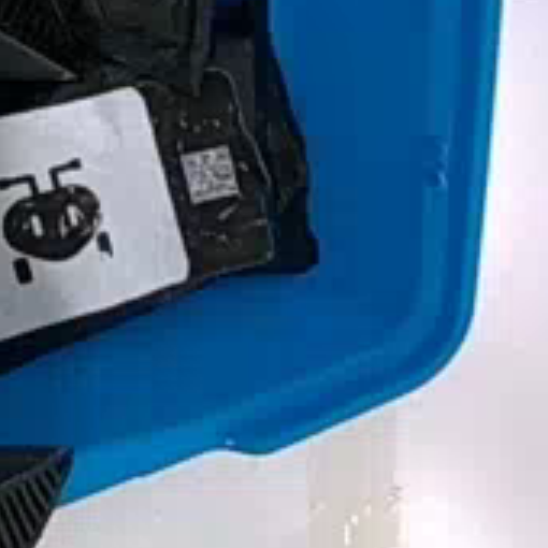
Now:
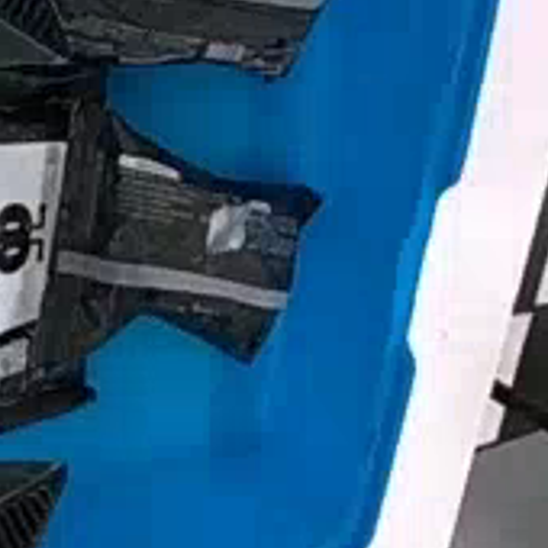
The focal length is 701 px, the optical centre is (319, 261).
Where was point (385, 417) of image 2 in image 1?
[456, 105]
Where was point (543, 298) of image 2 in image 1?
out of view
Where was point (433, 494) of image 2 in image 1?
out of view
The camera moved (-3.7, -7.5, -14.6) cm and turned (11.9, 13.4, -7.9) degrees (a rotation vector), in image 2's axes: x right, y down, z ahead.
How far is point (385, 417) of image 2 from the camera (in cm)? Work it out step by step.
In image 1: (456, 105)
Lens distortion: small
Corrected for the turn = (456, 105) rotated by (-11.9, -13.4, 7.9) degrees = (299, 263)
Disparity in y = 263 - 417 = -154 px
Pixels from centre = 263 - 261 = 2 px
Depth = (focal length * move down - pixels from centre * move ahead) / disparity = (701 * (-7.5) - 2 * (-14.6)) / (-154) = (-5257.5 - (-29.2)) / (-154) = -5228.3 / (-154) = 34.0 cm
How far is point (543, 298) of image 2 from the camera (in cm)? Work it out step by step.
In image 1: out of view, so can't triangulate
Estimated depth ≈ 194.7 cm
